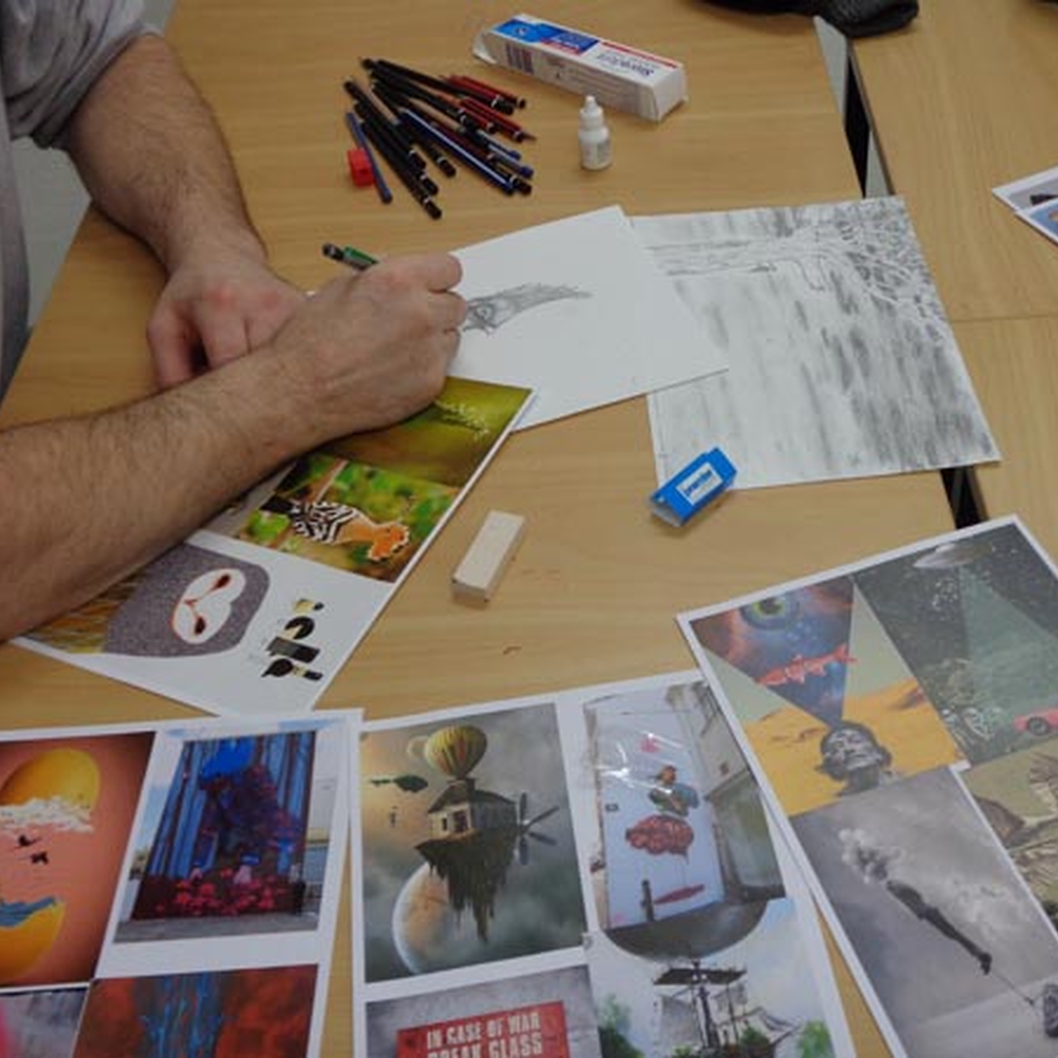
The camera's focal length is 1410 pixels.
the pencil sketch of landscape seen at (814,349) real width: 22.5 cm.
